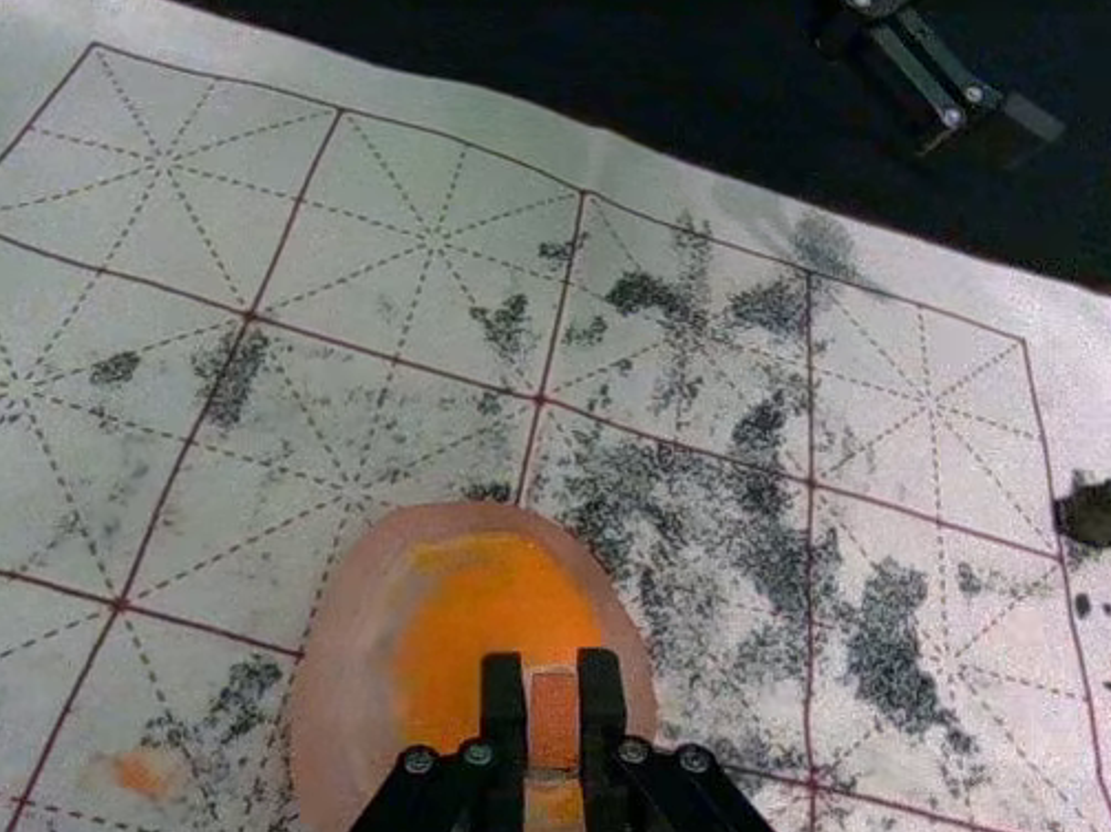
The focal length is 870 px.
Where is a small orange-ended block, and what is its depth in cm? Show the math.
Location: (553, 713)
Endpoints: (553, 672), (553, 769)
Apparent size = 769 - 672 = 97 px
True size ≈ 1.6 cm
Depth = focal length × true size / apparent size = 870 × 1.6 / 97 = 14.4 cm
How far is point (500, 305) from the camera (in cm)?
30.4
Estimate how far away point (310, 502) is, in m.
0.253
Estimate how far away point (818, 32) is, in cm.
25.7
